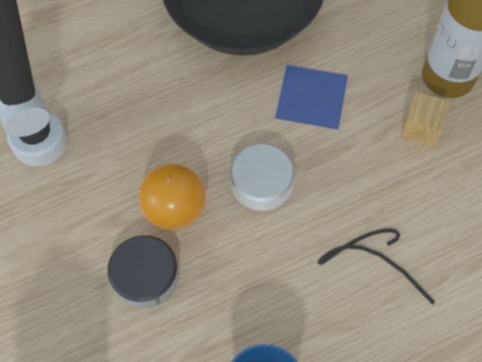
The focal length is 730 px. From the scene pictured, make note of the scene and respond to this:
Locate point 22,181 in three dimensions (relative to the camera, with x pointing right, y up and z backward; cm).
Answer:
(-29.1, -0.1, -97.6)

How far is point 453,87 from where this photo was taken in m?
1.002

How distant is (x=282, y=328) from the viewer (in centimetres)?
88.7

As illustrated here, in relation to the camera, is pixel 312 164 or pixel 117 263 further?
pixel 312 164

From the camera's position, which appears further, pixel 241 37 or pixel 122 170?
pixel 241 37

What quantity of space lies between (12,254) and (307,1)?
553 mm

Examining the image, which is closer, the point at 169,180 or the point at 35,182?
the point at 169,180

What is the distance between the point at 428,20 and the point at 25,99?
0.592 metres

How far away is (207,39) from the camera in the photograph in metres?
1.070

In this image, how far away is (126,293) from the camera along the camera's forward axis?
2.858 ft

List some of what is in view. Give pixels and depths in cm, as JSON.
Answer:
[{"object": "tile", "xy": [312, 97], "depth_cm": 102.5}, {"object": "can", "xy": [262, 176], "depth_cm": 93.7}]

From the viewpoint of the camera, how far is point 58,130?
3.182ft

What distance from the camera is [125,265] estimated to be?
0.886 m

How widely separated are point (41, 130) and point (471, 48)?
555mm

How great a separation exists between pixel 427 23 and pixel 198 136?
0.384m

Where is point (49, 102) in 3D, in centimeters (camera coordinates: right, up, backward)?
(-26.9, 11.0, -103.0)

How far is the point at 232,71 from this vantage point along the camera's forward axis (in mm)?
1050

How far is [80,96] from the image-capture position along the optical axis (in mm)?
1033
